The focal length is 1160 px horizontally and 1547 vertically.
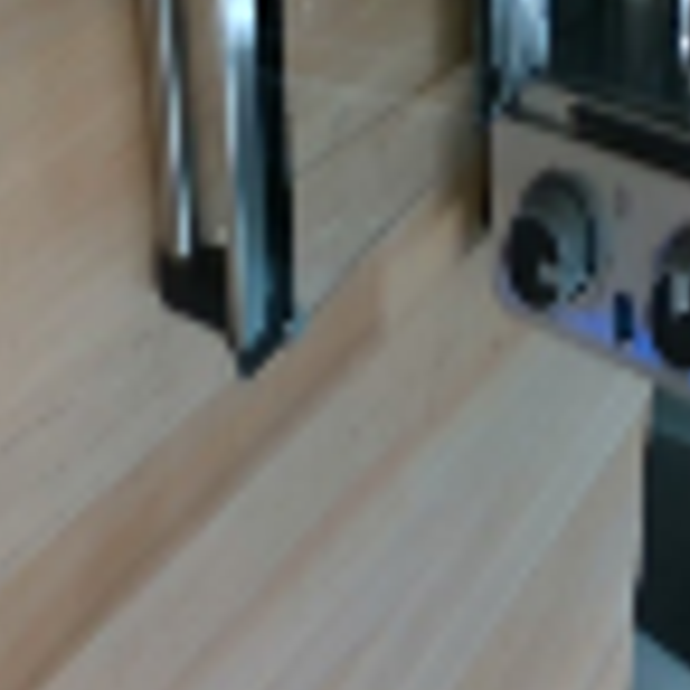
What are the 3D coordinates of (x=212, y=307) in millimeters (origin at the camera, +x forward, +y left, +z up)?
(378, 42, 9)

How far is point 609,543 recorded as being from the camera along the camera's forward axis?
769 millimetres

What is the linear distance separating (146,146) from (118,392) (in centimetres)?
6.0

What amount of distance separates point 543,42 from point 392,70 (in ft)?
0.246

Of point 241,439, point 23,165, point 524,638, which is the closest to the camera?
point 23,165

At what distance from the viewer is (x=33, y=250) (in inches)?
13.73

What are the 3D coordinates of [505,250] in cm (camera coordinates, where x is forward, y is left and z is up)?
(49.2, -6.8, 3.0)

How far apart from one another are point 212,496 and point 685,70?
0.233 metres

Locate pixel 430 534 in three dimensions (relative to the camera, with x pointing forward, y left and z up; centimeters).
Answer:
(56.7, -4.1, -6.9)

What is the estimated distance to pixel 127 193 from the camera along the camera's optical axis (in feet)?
1.222

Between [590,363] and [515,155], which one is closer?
[515,155]

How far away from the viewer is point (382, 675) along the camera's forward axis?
0.556 meters

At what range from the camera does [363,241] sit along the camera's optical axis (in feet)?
1.554

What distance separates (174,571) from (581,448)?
345 millimetres

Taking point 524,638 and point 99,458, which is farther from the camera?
point 524,638

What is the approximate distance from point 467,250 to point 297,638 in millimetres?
156

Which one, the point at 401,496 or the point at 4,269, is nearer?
the point at 4,269

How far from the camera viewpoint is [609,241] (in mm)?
480

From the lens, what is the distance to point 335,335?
0.474 metres

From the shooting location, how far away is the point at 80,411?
1.224ft

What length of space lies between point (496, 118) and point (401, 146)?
0.150 feet

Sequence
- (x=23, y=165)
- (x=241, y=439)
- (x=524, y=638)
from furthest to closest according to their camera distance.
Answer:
(x=524, y=638)
(x=241, y=439)
(x=23, y=165)

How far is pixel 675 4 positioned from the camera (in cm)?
52.8
